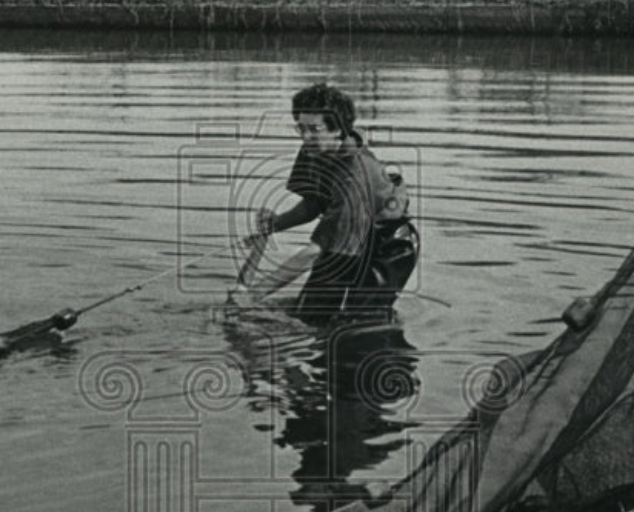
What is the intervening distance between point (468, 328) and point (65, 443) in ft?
9.14

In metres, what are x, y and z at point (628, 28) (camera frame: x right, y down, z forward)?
(3.34, -2.44, 24.70)

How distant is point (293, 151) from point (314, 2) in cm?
856

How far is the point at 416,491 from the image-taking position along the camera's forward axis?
8.07m

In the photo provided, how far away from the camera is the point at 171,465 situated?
937 centimetres

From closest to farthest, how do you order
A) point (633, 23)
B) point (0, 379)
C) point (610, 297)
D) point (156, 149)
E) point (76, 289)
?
point (610, 297)
point (0, 379)
point (76, 289)
point (156, 149)
point (633, 23)

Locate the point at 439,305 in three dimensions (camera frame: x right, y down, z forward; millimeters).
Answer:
(640, 258, 12076)

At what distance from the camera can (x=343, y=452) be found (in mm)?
9669

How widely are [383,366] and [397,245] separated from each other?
0.74m

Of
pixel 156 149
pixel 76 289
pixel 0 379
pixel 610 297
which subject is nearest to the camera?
pixel 610 297

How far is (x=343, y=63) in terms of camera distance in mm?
22697

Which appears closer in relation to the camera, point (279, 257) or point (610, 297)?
point (610, 297)

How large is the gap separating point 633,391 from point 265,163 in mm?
7994

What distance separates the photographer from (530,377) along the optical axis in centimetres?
873

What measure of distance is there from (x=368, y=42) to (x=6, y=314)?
43.0 ft

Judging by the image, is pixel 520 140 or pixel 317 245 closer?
pixel 317 245

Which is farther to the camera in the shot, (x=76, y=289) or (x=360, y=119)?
(x=360, y=119)

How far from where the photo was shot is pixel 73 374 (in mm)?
10675

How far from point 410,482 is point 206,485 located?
1.28 meters

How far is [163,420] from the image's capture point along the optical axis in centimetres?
998

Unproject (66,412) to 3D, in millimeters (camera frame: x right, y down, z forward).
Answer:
(-1087, 682, 10020)

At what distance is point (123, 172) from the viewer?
52.2 ft

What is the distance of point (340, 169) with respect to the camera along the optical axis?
36.5 ft
